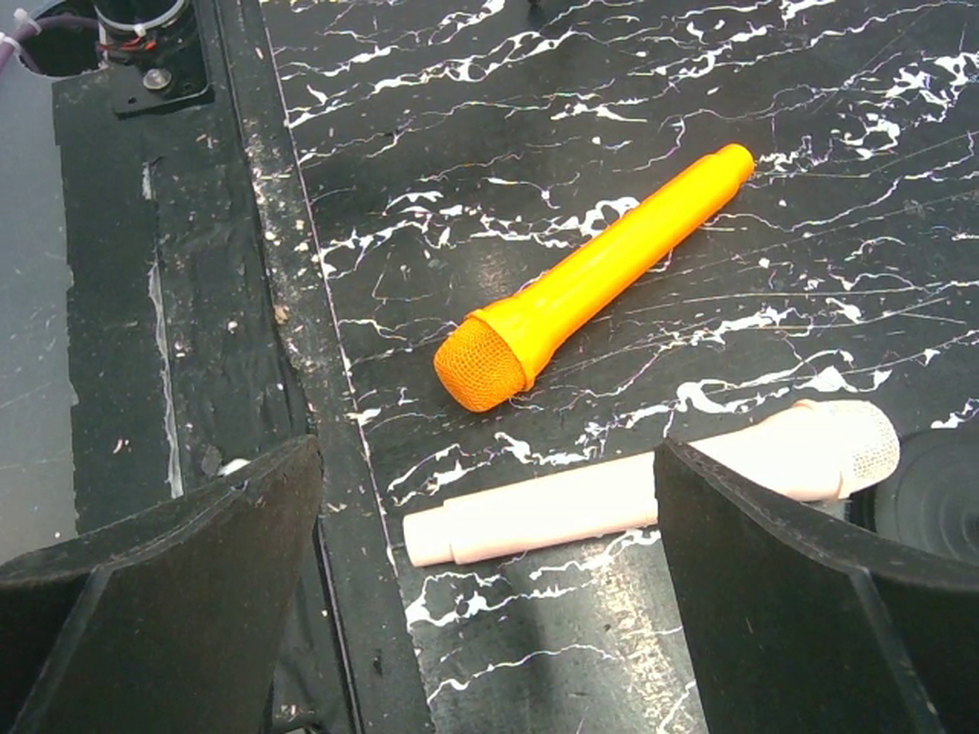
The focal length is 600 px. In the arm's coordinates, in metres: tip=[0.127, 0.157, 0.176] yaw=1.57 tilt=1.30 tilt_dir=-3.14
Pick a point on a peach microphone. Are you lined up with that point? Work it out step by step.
Peach microphone: at (612, 496)
Spot straight below the gripper: (495, 545)
Offset right in the picture: about 0.055 m
Offset up in the picture: about 0.020 m
Picture right, in the arm's axes = (cos(yaw), sin(yaw)) = (cos(1.57), sin(1.57)) = (0.001, 1.000)
Picture up, in the arm's axes = (-sin(yaw), cos(yaw)) = (-1.000, 0.001)
Move = offset right * picture right + offset up * picture up = 0.055 * (0.001, 1.000) + 0.020 * (-1.000, 0.001) = (-0.020, 0.055) m
New position = tip + move = (0.127, 0.157) + (-0.020, 0.055) = (0.107, 0.212) m
Length of the move = sqrt((-0.020)^2 + 0.055^2) = 0.059 m
Lined up (within 0.02 m)? 0.059 >= 0.02, so no
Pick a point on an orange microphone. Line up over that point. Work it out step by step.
Orange microphone: at (597, 276)
Spot straight below the gripper: (495, 545)
Offset right in the picture: about 0.055 m
Offset up in the picture: about 0.137 m
Picture right, in the arm's axes = (cos(yaw), sin(yaw)) = (cos(1.57), sin(1.57)) = (0.001, 1.000)
Picture up, in the arm's axes = (-sin(yaw), cos(yaw)) = (-1.000, 0.001)
Move = offset right * picture right + offset up * picture up = 0.055 * (0.001, 1.000) + 0.137 * (-1.000, 0.001) = (-0.137, 0.055) m
New position = tip + move = (0.127, 0.157) + (-0.137, 0.055) = (-0.010, 0.212) m
Length of the move = sqrt((-0.137)^2 + 0.055^2) = 0.148 m
Lined up before moving (within 0.02 m)? 0.148 >= 0.02, so no
